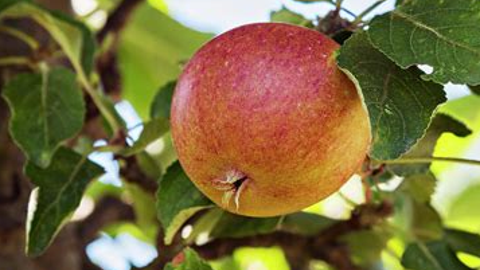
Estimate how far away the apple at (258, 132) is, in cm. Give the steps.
Endpoints: (170, 119), (369, 119)
Actual size ≈ 6.6 cm
Size in pixels = 369 - 170 = 199 px
Focal length ≈ 1990 px
Distance = focal length × actual size / size in pixels = 1990 × 6.6 / 199 = 66.0 cm
